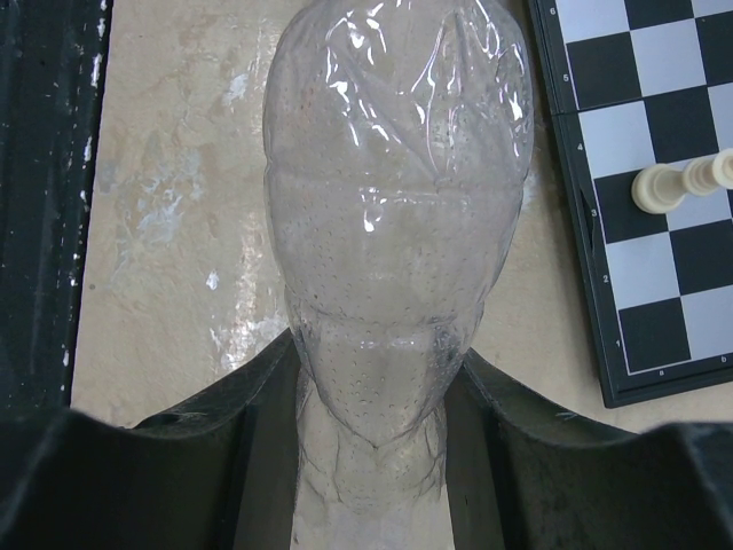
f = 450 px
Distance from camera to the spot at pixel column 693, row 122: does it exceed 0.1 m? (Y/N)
Y

